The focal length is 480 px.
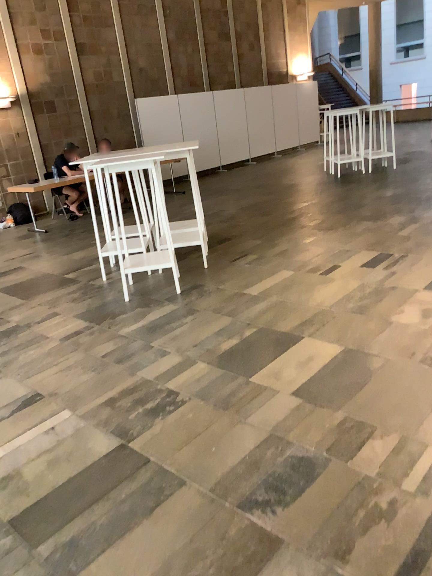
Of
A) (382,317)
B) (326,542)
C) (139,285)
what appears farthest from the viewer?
(139,285)

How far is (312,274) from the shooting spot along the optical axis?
13.8ft

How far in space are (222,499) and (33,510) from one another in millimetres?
791

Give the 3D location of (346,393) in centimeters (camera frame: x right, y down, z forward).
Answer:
(69, 58, 250)

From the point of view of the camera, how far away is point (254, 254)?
4949 millimetres

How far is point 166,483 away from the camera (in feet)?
6.71

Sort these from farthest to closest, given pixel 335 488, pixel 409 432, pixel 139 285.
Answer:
pixel 139 285
pixel 409 432
pixel 335 488

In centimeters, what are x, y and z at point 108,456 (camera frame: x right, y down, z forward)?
(-50, 82, 226)

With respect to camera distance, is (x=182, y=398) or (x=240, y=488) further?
(x=182, y=398)

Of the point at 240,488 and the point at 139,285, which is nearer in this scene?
the point at 240,488

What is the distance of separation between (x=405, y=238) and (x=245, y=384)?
9.59 ft

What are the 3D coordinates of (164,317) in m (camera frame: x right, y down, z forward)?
(-0.40, 0.28, 3.77)

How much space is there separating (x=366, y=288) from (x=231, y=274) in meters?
1.26

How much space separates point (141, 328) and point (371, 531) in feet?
7.48

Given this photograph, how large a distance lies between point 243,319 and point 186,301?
65cm

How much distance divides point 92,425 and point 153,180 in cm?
221

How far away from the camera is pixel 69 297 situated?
450 cm

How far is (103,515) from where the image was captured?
1919mm

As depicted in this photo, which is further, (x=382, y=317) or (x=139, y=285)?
(x=139, y=285)

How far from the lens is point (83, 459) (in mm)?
2266

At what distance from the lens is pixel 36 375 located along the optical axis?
3.12m

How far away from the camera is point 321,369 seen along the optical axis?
9.06ft

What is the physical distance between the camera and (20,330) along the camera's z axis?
153 inches
